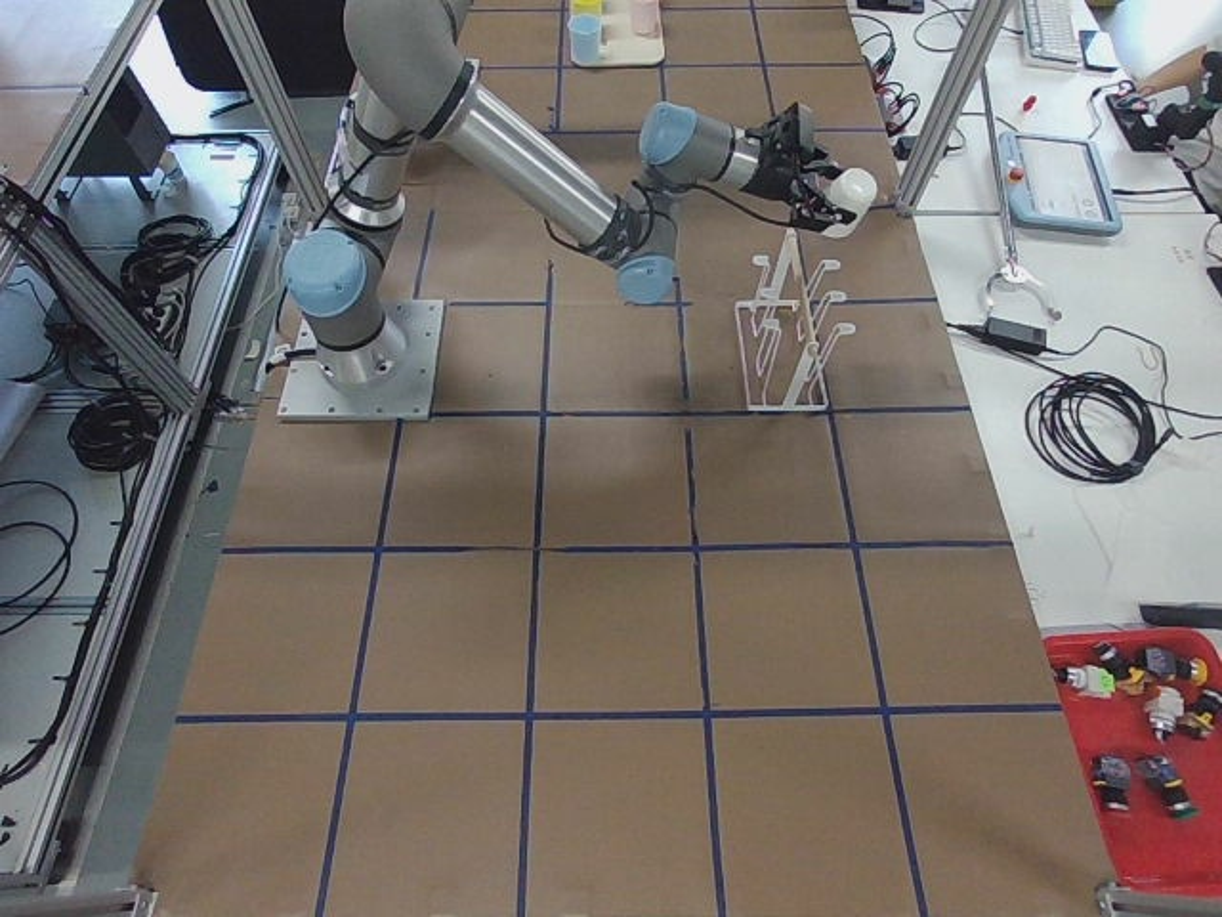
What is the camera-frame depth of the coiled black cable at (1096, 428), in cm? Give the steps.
Edges: (1028, 428), (1165, 428)
Actual size ≈ 22.6 cm
Size in pixels = 1165 - 1028 = 137 px
Focal length ≈ 700 px
Depth = focal length × actual size / size in pixels = 700 × 22.6 / 137 = 115.5 cm
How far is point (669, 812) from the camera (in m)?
0.887
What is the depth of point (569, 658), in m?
0.983
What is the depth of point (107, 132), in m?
2.162
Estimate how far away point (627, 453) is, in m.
1.144
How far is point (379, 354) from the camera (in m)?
1.164
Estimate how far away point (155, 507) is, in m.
1.829
